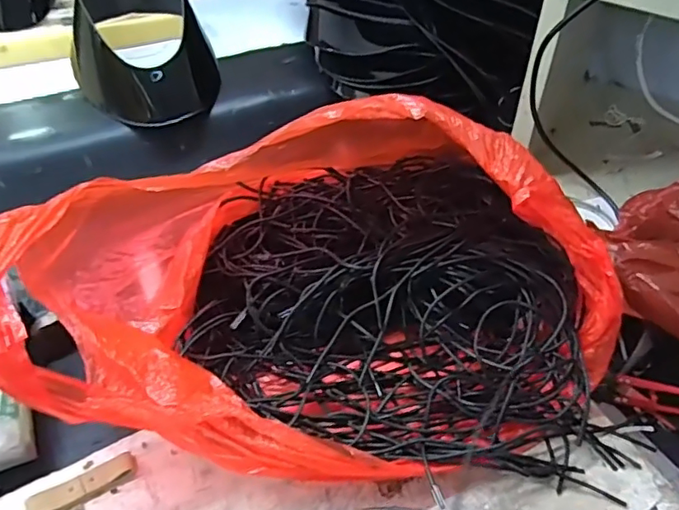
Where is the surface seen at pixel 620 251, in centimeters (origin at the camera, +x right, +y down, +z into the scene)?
(22.7, -0.3, 44.2)

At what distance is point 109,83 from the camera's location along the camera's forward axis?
0.627 metres

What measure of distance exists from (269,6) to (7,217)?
59.1 cm

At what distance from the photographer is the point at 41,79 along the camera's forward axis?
625 millimetres

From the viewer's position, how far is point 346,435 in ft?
1.216

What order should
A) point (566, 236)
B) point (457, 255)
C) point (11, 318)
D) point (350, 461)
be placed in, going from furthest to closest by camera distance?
1. point (457, 255)
2. point (566, 236)
3. point (350, 461)
4. point (11, 318)

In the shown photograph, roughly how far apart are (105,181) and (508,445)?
314 millimetres

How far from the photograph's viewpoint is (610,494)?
0.351m

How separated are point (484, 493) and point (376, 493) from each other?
6.9cm

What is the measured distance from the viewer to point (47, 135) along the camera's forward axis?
22.10 inches

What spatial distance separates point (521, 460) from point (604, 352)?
0.095m

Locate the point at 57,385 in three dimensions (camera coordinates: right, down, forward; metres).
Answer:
(-0.147, 0.068, 0.302)

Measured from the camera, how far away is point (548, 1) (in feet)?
1.592

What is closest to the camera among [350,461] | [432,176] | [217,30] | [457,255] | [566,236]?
[350,461]

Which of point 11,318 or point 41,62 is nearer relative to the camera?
point 11,318

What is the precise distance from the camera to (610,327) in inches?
14.72

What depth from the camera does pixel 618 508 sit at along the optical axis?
346 millimetres

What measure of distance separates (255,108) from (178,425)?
38.3 centimetres

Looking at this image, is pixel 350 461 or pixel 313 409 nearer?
pixel 350 461

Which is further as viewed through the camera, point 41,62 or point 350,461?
point 41,62

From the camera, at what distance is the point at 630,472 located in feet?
1.185

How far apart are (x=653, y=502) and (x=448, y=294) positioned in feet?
0.609

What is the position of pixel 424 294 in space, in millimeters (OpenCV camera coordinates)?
(65, 29, 418)
